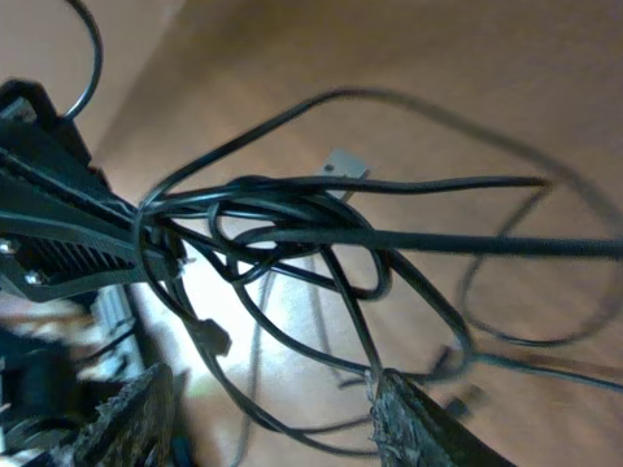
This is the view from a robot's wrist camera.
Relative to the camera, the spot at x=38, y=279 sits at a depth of 162 millimetres.
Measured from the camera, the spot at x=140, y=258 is 146 millimetres away.
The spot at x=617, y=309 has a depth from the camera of 255 millimetres.
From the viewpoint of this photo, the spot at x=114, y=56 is 723 millimetres away.
